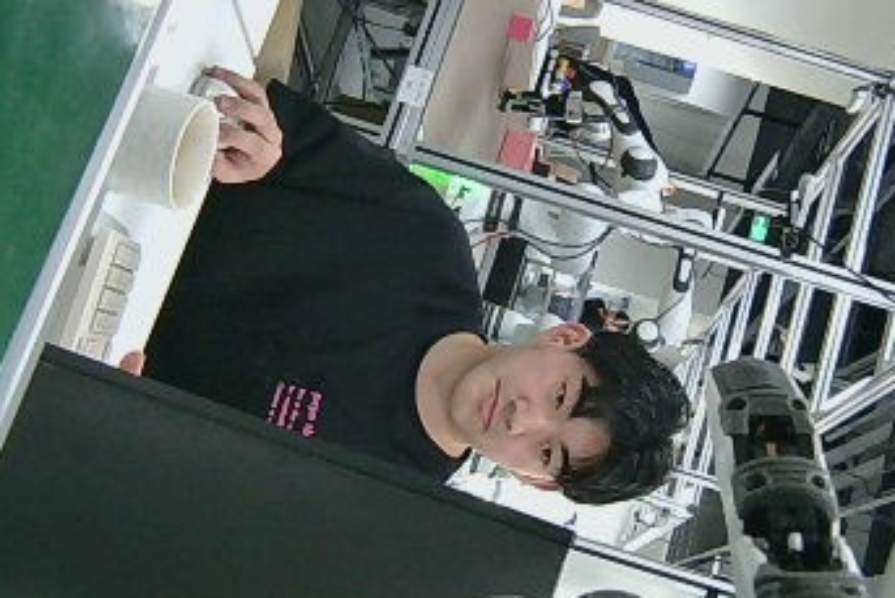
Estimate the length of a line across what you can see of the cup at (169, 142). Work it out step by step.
True size ≈ 7.7 cm
Edge pixels: (150, 199), (185, 95)
Size in pixels = √((185 − 150)² + (199 − 95)²) = 110 px
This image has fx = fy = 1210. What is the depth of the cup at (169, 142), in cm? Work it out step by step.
Distance from the camera = focal length × true size / size in pixels = 1210 × 7.7 / 110 = 84.7 cm
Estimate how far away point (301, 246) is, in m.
1.365
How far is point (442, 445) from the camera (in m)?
1.393
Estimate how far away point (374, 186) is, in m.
1.388
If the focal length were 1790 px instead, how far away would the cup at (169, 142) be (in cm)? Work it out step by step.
Distance from the camera = focal length × true size / size in pixels = 1790 × 7.7 / 110 = 125.3 cm
